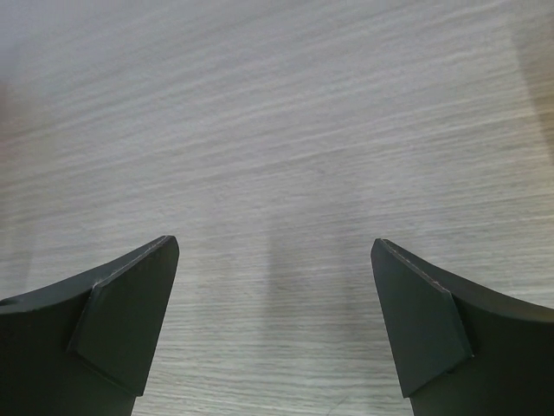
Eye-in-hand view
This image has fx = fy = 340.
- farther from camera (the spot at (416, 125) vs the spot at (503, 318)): The spot at (416, 125).
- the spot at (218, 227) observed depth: 26 cm.
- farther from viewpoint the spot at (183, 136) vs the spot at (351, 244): The spot at (183, 136).
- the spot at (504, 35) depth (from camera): 22 cm.
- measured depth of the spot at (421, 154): 22 cm.
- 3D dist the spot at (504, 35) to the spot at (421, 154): 10 cm.
